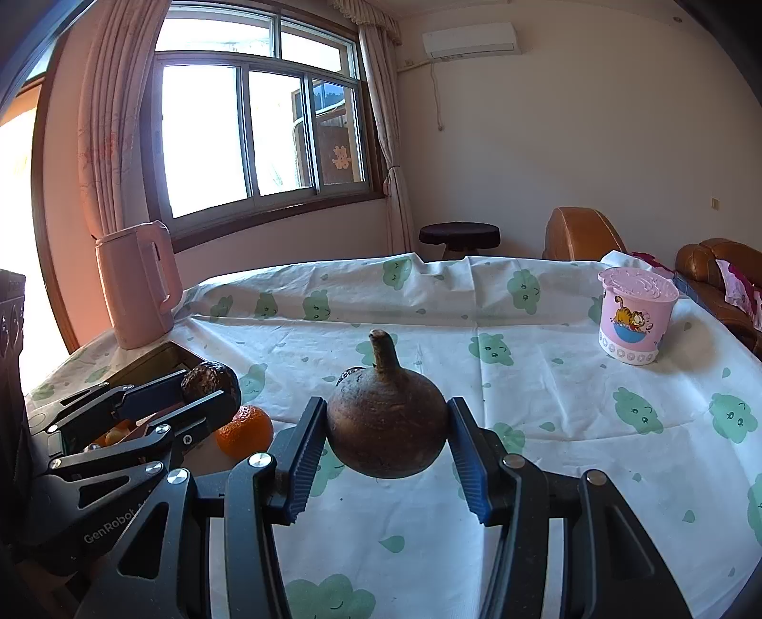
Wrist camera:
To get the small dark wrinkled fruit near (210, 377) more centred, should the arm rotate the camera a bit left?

yes

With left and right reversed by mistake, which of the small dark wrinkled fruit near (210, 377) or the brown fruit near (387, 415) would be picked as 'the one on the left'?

the brown fruit

